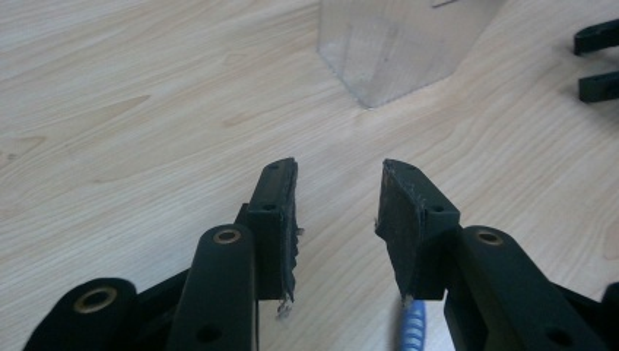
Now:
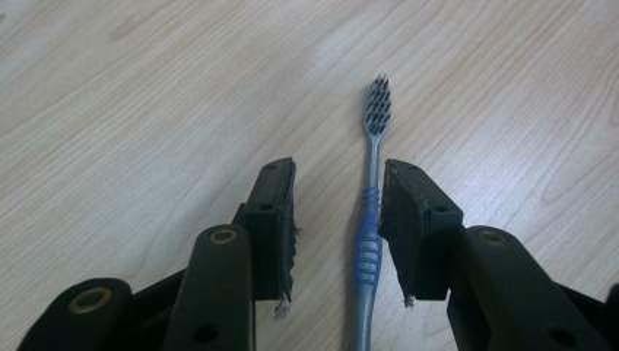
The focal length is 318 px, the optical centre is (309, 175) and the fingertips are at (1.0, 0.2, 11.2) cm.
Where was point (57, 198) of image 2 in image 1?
[151, 236]
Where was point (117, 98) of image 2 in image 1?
[219, 168]
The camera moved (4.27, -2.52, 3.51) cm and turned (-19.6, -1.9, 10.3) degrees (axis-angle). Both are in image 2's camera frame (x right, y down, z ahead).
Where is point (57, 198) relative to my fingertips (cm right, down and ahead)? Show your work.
In image 1: (151, 236)
Lens distortion: small
With the camera's turn undone = (151, 236) rotated by (19.6, 1.9, -10.3) degrees = (170, 152)
Shift in x = 170 - 57 = 113 px
Pixels from centre = 170 - 309 = -139 px
Depth = (focal length * move right - pixels from centre * move ahead) / shift = (318 * 4.27 - (-139) * 3.51) / 113 = (1357.86 - (-487.89)) / 113 = 1845.75 / 113 = 16.3 cm
Right of the camera = (x - centre x) * depth / focal length = (57 - 309) * 16.3 / 318 = -12.9 cm
Down from the camera = (y - centre y) * depth / focal length = (198 - 175) * 16.3 / 318 = 1.2 cm
Offset = (right, down, depth) - fingertips = (-12.9, 1.2, 16.3) - (1.0, 0.2, 11.2) = (-13.9, 1.0, 5.1) cm
Would the fingertips close on that exact spot? no
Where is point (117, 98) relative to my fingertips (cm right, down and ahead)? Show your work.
In image 1: (219, 168)
Lens distortion: small
With the camera's turn undone = (219, 168) rotated by (19.6, 1.9, -10.3) degrees = (215, 72)
Shift in x = 215 - 117 = 98 px
Pixels from centre = 215 - 309 = -94 px
Depth = (focal length * move right - pixels from centre * move ahead) / shift = (318 * 4.27 - (-94) * 3.51) / 98 = (1357.86 - (-329.94)) / 98 = 1687.8 / 98 = 17.2 cm
Right of the camera = (x - centre x) * depth / focal length = (117 - 309) * 17.2 / 318 = -10.4 cm
Down from the camera = (y - centre y) * depth / focal length = (98 - 175) * 17.2 / 318 = -4.2 cm
Offset = (right, down, depth) - fingertips = (-10.4, -4.2, 17.2) - (1.0, 0.2, 11.2) = (-11.4, -4.4, 6.0) cm
Would the fingertips close on that exact spot? no
